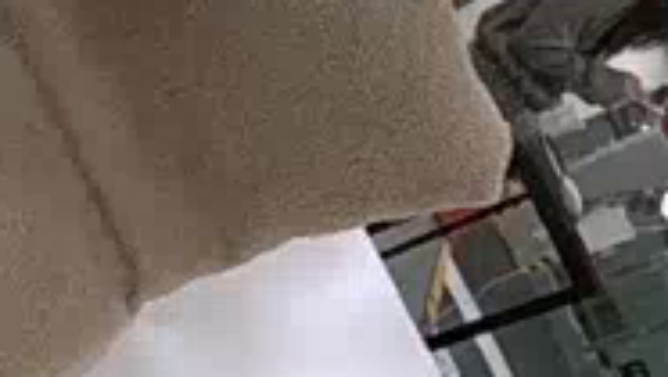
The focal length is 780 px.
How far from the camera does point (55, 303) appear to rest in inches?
10.41

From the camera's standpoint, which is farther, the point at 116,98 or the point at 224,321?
the point at 224,321

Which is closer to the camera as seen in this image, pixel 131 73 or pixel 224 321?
pixel 131 73

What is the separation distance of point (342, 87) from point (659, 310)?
812.2cm

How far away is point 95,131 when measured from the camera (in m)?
0.296

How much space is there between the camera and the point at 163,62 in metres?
0.290

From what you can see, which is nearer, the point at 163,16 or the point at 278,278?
the point at 163,16

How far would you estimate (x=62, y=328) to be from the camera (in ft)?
0.867

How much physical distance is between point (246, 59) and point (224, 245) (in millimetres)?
76

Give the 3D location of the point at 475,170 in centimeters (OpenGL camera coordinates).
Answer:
(5.0, 0.6, -29.2)

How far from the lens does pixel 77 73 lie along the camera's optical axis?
29.1 centimetres

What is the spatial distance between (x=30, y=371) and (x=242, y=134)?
115 mm

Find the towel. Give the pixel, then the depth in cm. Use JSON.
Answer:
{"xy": [238, 48], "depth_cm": 28.5}

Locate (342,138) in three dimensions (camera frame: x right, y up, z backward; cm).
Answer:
(0.2, 1.8, -29.0)

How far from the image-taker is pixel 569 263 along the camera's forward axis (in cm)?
183.4

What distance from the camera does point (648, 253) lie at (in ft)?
25.725

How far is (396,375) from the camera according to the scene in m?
0.648

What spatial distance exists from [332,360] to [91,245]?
27.5cm
